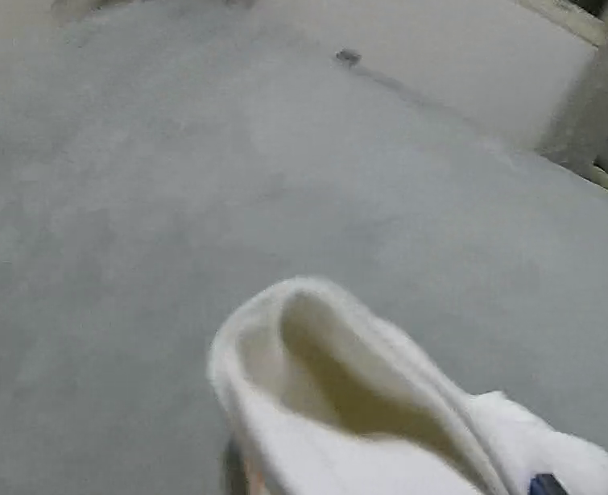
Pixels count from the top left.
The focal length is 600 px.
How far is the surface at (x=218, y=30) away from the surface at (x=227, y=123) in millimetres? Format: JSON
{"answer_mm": 565}

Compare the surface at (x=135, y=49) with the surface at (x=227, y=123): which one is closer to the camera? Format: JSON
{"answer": "surface at (x=227, y=123)"}

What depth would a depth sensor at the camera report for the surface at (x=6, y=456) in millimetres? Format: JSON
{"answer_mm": 234}

